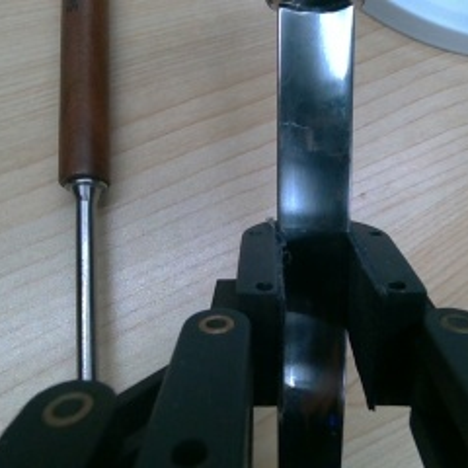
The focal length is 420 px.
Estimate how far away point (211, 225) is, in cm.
16.3
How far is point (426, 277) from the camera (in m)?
0.17
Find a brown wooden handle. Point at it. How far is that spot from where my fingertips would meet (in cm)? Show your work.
Where the fingertips would meet: pixel (303, 262), depth ≈ 11.4 cm
Brown wooden handle: pixel (84, 24), depth ≈ 16.0 cm
Ahead = object depth − fingertip depth = 16.0 − 11.4 = 4.6 cm
Right of the fingertips ≈ -7.9 cm
Down from the fingertips ≈ -8.7 cm
Straight-line distance = √(ahead² + right² + down²) = √(4.6² + (-7.9)² + (-8.7)²) = 12.6 cm
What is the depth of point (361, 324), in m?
0.09
